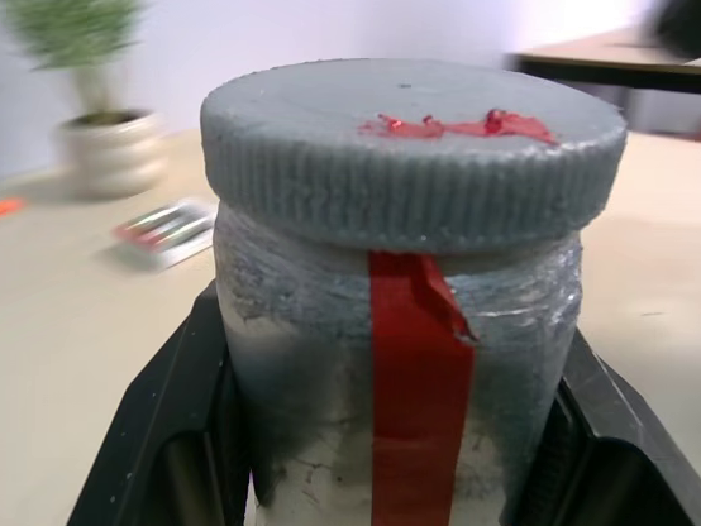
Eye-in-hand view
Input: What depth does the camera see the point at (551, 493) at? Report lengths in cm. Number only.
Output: 6.4
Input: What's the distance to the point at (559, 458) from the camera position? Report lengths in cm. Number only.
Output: 6.2
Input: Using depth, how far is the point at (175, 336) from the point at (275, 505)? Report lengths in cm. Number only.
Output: 2.8
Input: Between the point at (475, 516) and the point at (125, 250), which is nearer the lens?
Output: point at (475, 516)
